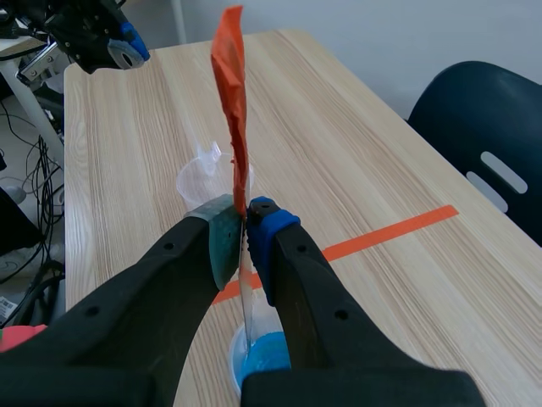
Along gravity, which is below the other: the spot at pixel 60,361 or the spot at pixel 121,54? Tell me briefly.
The spot at pixel 121,54 is lower.

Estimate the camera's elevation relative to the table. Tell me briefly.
It's 38.0 cm up.

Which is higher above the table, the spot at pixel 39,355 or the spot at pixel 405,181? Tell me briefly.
It's the spot at pixel 39,355.

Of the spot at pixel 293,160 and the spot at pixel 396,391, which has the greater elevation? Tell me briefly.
It's the spot at pixel 396,391.

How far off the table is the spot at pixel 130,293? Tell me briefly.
It's 31.4 cm up.

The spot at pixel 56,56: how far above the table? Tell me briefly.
It's 22.3 cm up.

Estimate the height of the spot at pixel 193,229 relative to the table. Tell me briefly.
Its height is 30.1 cm.

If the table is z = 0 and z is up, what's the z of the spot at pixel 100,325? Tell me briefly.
Its height is 31.8 cm.

